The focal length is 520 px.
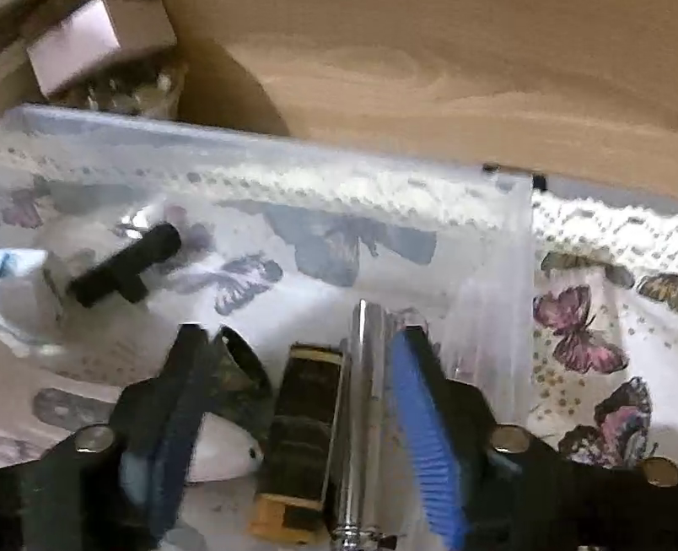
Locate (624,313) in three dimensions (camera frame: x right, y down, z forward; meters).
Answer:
(0.143, 0.022, 0.233)

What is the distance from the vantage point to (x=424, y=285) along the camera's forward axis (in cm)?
25.2

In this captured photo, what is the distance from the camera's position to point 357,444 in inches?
7.15

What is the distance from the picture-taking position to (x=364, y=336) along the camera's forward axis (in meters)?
0.21

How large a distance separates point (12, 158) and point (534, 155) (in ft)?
1.13

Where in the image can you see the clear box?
(489, 195)

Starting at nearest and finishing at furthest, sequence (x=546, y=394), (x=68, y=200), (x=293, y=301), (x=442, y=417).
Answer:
(x=442, y=417) → (x=546, y=394) → (x=293, y=301) → (x=68, y=200)

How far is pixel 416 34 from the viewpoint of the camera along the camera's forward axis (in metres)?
0.29

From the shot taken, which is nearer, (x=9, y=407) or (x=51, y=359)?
(x=9, y=407)

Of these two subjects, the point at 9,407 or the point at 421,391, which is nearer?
the point at 421,391

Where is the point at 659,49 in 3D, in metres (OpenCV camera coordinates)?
(0.200, -0.130, 0.253)

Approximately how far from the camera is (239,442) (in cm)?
17.7

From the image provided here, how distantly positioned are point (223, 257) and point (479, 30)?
19.9cm

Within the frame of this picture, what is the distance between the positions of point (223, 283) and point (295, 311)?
39mm

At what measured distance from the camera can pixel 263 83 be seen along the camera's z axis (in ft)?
1.11

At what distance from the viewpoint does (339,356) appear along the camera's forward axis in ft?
0.67

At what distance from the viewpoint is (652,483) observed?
0.07m

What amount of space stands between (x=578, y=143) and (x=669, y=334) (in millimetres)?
149

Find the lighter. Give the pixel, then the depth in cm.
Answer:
(299, 445), 17.9 cm
